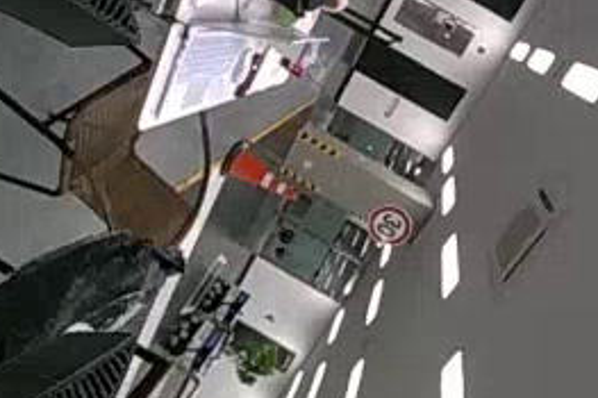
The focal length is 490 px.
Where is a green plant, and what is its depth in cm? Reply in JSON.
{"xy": [258, 358], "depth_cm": 956.1}
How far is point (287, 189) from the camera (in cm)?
514.1
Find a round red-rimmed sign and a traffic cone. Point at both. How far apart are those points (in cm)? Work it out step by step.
Round red-rimmed sign: at (389, 226), depth: about 525.5 cm
Traffic cone: at (260, 169), depth: about 499.6 cm
Difference across the image: about 147.3 cm
Depth difference = 525.5 - 499.6 = 25.9 cm
Straight-line distance = sqrt(difference across the image^2 + depth difference^2) = sqrt(147.3^2 + 25.9^2) = 149.6 cm
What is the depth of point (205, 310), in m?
8.485
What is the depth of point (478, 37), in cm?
831.3
